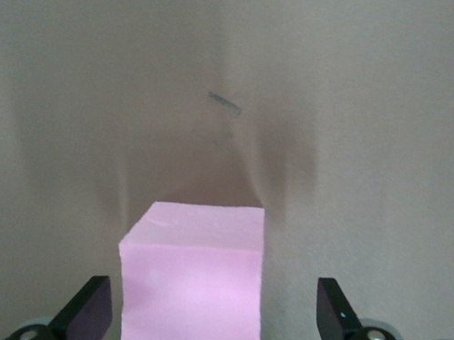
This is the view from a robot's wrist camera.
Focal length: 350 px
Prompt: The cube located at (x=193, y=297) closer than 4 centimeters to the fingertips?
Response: yep

